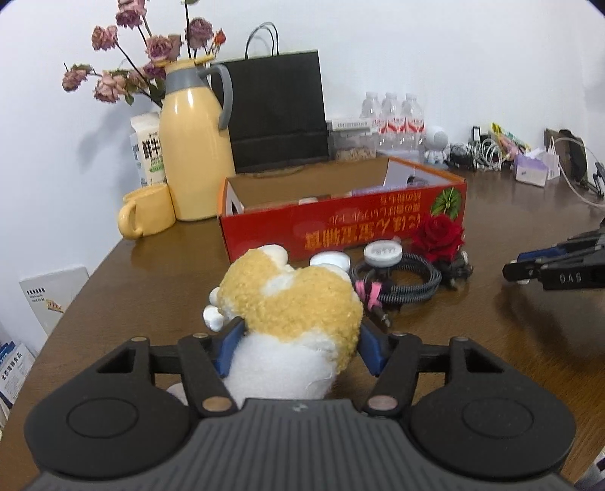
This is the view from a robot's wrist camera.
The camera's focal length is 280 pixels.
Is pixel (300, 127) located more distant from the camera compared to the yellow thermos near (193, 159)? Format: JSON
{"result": true}
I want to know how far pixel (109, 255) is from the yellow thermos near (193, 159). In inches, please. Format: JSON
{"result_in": 9.1}
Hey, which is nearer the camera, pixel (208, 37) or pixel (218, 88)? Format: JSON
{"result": "pixel (208, 37)"}
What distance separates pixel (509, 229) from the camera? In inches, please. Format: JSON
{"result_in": 13.8}
